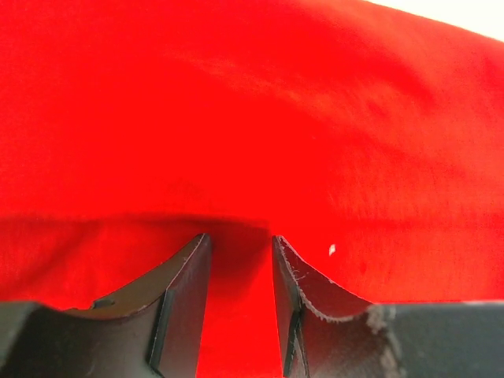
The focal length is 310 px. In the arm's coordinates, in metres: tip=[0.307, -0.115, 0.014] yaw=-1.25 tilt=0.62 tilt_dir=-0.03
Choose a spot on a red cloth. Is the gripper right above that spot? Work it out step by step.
Red cloth: pixel (323, 124)
Where the gripper would land: (239, 240)
Offset right in the picture ≈ 0.048 m
Offset up in the picture ≈ 0.055 m
Picture right, in the arm's axes = (cos(yaw), sin(yaw)) = (cos(-1.25), sin(-1.25)) = (0.315, -0.949)
Picture up, in the arm's axes = (-sin(yaw), cos(yaw)) = (0.949, 0.315)
Move = offset right * picture right + offset up * picture up = 0.048 * (0.315, -0.949) + 0.055 * (0.949, 0.315) = (0.067, -0.028) m
Goal = tip + move = (0.307, -0.115) + (0.067, -0.028) = (0.374, -0.143) m
Distance to move = sqrt(0.067^2 + (-0.028)^2) = 0.073 m
Lined up (within 0.02 m)? 0.073 >= 0.02, so no
